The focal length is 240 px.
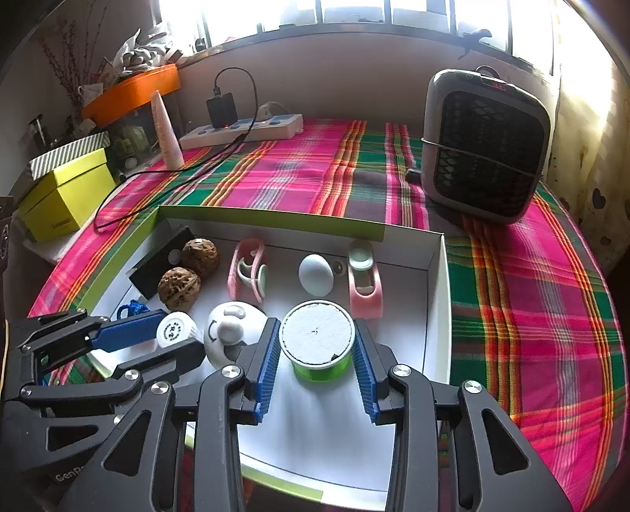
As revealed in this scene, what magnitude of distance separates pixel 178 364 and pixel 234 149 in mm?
343

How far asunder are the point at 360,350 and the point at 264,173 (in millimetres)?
248

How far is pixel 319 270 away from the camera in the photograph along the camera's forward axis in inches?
5.53

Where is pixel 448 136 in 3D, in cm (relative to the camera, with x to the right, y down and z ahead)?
(11.0, -10.4, 15.5)

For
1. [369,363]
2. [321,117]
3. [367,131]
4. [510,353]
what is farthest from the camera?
[321,117]

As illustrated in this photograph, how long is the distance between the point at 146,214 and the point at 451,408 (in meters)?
0.35

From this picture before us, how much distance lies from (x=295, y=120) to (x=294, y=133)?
24 millimetres

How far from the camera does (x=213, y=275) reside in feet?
0.57

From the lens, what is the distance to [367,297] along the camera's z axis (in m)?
0.13

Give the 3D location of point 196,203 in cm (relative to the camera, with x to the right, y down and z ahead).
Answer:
(-13.4, -6.9, 24.9)

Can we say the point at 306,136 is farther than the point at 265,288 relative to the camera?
Yes

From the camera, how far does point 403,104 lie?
39.6 centimetres

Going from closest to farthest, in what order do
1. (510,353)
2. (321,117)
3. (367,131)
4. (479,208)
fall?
(510,353), (479,208), (367,131), (321,117)

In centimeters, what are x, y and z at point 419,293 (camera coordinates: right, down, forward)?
(6.9, 1.9, 14.7)

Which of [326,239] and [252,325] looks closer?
[252,325]

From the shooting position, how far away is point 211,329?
119 mm

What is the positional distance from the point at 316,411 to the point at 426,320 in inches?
3.27

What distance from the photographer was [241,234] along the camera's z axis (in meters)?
0.19

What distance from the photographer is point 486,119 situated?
127mm

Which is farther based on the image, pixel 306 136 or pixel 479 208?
pixel 306 136

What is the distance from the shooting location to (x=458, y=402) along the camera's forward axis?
60mm

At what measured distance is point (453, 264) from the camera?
16.3 centimetres

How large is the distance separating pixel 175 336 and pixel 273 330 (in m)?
0.07
